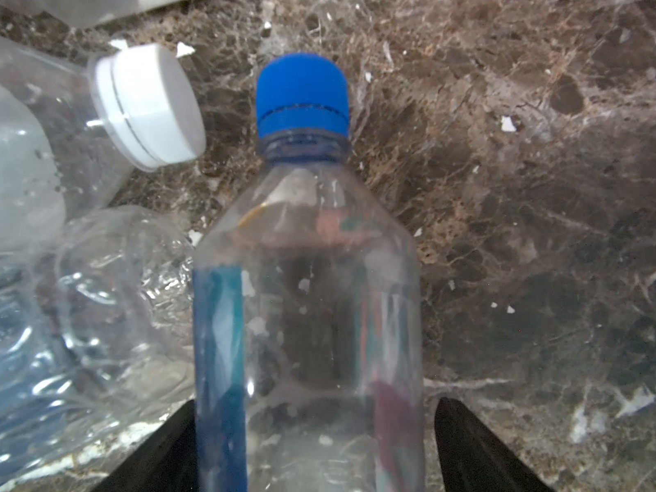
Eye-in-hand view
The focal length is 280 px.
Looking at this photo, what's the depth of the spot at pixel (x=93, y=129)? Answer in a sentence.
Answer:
The spot at pixel (x=93, y=129) has a depth from the camera of 7.9 cm.
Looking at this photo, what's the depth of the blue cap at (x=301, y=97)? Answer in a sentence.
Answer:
The blue cap at (x=301, y=97) has a depth from the camera of 7.9 cm.
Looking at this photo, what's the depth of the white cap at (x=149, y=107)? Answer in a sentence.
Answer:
The white cap at (x=149, y=107) has a depth from the camera of 7.8 cm.
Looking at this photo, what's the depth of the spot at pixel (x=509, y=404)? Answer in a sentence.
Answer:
The spot at pixel (x=509, y=404) has a depth from the camera of 12.7 cm.
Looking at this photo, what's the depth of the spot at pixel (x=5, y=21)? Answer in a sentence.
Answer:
The spot at pixel (x=5, y=21) has a depth from the camera of 12.0 cm.
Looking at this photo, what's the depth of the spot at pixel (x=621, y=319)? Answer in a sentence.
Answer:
The spot at pixel (x=621, y=319) has a depth from the camera of 13.1 cm.
